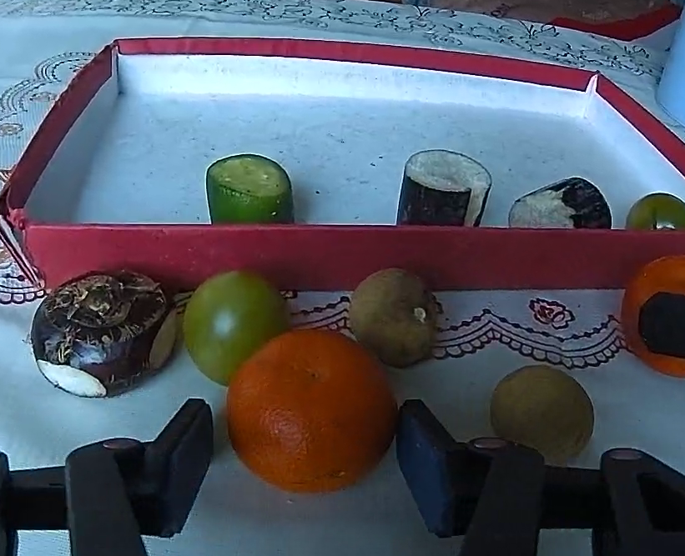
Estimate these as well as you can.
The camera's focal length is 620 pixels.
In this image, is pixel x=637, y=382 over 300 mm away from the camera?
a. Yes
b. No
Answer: b.
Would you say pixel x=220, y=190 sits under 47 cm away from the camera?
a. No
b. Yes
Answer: b.
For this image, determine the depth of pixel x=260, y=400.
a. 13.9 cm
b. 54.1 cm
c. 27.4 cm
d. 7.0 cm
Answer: a.
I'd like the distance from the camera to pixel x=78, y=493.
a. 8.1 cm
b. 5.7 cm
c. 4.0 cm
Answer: a.
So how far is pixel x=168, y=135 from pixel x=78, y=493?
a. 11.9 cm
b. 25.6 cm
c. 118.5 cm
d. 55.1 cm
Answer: b.
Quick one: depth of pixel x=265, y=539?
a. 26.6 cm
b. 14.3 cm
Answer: b.
